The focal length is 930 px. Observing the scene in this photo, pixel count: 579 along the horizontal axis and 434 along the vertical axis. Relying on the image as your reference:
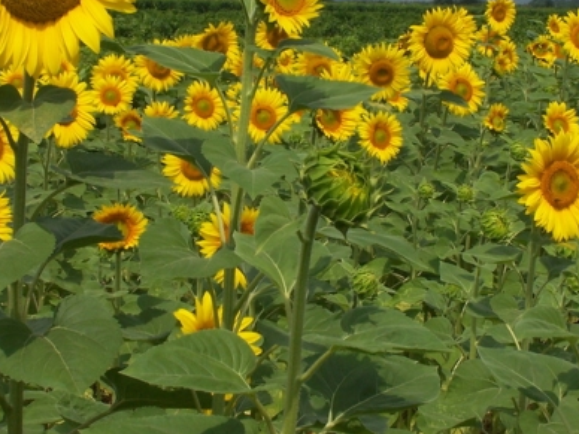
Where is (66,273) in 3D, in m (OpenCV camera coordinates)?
(-0.94, 0.24, 4.07)

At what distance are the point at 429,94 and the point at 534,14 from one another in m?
27.4

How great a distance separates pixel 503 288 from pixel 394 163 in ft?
6.32

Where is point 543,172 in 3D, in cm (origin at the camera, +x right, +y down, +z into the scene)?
(84, -15, 301)

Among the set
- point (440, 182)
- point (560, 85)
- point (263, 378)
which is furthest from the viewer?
point (560, 85)

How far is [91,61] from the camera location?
857 cm

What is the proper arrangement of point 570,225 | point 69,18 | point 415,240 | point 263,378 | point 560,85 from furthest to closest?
point 560,85 → point 415,240 → point 570,225 → point 263,378 → point 69,18

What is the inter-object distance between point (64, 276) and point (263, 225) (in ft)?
9.35

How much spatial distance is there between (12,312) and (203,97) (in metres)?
3.07

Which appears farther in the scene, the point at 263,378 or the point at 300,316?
the point at 263,378

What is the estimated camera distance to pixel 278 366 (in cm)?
261

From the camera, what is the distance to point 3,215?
3745 millimetres

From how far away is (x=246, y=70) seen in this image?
2010 millimetres

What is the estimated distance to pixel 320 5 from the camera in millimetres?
2537

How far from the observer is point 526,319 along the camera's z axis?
187 cm

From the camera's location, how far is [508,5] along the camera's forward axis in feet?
23.9

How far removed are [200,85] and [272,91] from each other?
1.52 feet

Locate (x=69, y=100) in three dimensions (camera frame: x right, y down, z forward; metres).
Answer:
(-0.36, -0.19, 1.57)

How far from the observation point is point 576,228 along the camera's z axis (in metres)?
2.97

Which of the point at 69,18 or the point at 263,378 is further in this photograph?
the point at 263,378

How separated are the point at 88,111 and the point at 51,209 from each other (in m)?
0.55

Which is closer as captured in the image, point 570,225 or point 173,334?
point 173,334

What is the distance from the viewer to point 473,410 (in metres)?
1.89
